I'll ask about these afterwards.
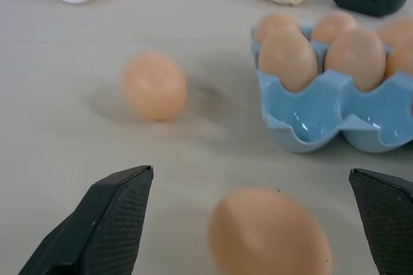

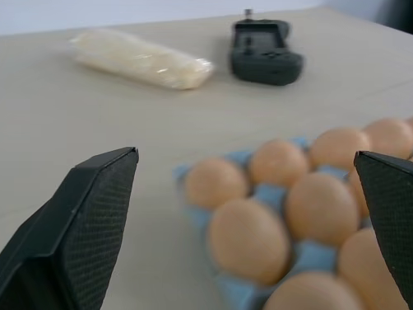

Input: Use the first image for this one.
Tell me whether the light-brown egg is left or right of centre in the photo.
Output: right
